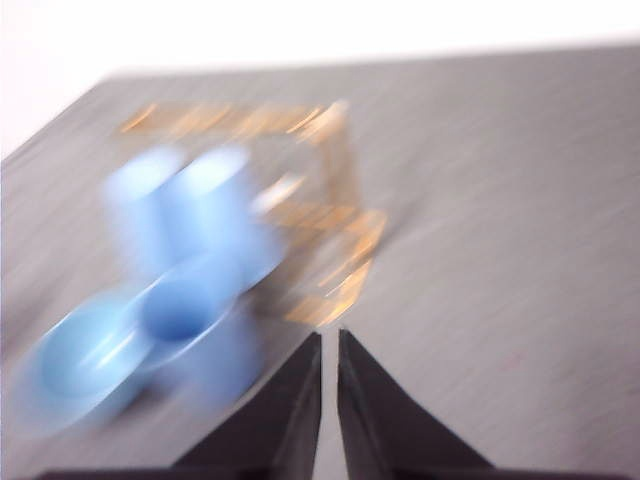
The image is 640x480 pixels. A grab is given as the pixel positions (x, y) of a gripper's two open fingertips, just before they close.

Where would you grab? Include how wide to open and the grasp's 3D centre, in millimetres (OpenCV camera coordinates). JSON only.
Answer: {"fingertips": [[220, 153], [236, 131]], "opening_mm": 33, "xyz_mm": [-94, -91, 426]}

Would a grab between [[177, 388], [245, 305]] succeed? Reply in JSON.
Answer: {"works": true}

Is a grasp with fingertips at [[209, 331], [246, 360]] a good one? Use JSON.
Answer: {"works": true}

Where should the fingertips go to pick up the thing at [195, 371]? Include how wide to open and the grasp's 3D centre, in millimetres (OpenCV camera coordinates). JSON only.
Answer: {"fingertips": [[180, 388], [251, 308]], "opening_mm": 79, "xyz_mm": [-86, 84, 352]}

